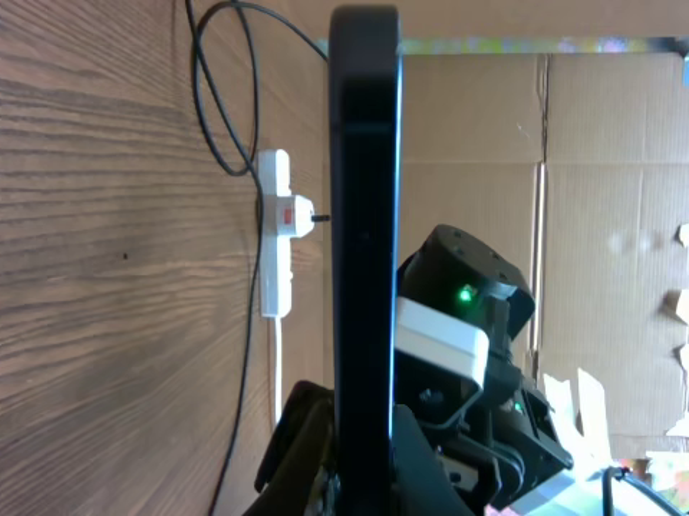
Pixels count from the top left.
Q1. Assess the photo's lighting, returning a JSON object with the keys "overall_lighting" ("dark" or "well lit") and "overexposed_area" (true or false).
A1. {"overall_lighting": "well lit", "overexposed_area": true}

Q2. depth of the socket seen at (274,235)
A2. 0.568 m

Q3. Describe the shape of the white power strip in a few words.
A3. Long, narrow and roughly rectangular

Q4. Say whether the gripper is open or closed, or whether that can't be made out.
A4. Can't be made out clearly

